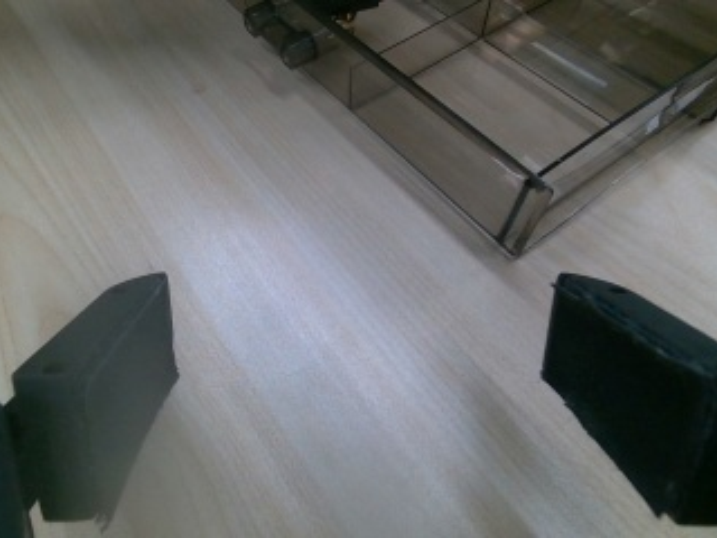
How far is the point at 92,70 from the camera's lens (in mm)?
182

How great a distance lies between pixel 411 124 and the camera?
0.148 meters

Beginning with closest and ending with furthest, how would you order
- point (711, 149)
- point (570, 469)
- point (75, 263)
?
1. point (570, 469)
2. point (75, 263)
3. point (711, 149)

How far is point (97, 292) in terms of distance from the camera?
12.9 centimetres

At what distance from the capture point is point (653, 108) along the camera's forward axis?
0.141 m

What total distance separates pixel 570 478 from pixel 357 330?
0.191 feet

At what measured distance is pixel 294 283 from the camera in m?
0.135

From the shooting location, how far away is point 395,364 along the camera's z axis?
12.3 centimetres

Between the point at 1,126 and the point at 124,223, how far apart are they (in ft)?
0.234

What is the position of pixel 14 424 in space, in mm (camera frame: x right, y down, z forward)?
(-43, 20, 57)

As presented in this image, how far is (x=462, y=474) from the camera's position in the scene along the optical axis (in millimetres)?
110

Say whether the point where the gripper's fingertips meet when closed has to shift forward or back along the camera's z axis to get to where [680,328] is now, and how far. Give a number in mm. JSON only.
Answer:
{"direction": "back", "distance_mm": 38}

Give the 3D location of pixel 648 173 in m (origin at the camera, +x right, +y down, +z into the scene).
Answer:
(0.091, -0.030, 0.162)

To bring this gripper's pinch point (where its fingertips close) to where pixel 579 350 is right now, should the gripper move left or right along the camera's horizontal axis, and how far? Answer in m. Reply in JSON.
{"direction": "right", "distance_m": 0.039}

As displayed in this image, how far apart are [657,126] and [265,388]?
0.470 feet

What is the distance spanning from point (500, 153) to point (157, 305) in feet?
0.291

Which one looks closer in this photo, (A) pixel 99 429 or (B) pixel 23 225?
(A) pixel 99 429

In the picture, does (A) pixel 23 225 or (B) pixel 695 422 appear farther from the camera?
(A) pixel 23 225

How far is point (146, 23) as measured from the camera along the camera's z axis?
20.0 cm

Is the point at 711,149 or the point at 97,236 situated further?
the point at 711,149

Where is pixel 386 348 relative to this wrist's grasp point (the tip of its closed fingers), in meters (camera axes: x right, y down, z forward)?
(0.008, 0.014, 0.013)

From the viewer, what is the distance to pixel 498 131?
0.558ft

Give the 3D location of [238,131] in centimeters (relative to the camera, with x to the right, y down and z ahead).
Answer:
(-4.2, -4.8, 16.6)

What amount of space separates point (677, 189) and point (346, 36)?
0.113 meters

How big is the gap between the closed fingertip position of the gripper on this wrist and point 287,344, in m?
0.024

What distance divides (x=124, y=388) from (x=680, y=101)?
16.9 centimetres

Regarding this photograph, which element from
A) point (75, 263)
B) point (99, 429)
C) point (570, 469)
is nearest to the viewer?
point (99, 429)
